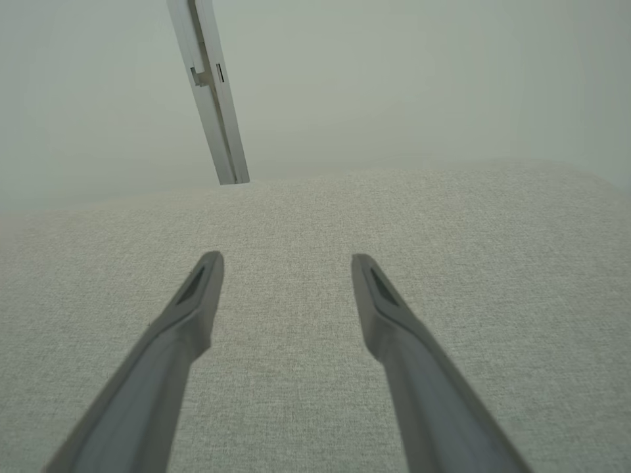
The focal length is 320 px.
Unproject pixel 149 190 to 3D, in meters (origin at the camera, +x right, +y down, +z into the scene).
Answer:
(-0.419, -0.118, 0.776)

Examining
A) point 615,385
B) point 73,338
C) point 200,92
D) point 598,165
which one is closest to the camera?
point 615,385

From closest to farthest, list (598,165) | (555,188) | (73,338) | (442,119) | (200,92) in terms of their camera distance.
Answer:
(73,338) < (555,188) < (200,92) < (442,119) < (598,165)

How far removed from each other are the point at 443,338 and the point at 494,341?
0.100 ft

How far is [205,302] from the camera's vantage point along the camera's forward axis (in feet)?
0.28

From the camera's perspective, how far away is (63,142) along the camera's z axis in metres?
0.70

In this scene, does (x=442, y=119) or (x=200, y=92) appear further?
(x=442, y=119)

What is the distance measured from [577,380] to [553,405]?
0.081 ft

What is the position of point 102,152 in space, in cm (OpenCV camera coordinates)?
(-50.8, -20.3, 71.6)

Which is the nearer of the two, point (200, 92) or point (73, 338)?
point (73, 338)

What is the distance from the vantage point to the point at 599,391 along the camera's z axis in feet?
0.62

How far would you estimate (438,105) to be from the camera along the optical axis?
2.304ft

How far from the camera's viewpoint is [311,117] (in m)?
0.70

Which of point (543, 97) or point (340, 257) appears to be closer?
point (340, 257)

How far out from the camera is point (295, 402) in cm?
19.2

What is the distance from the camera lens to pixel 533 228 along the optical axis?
0.31 meters

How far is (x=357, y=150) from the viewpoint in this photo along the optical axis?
0.75 m

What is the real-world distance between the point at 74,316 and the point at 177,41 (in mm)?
578

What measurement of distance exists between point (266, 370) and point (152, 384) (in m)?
0.16

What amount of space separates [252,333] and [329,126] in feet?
1.90

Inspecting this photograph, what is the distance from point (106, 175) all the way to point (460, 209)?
789 millimetres

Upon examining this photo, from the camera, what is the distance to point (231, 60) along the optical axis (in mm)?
630

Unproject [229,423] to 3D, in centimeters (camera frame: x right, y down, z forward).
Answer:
(-5.0, 11.0, 18.4)
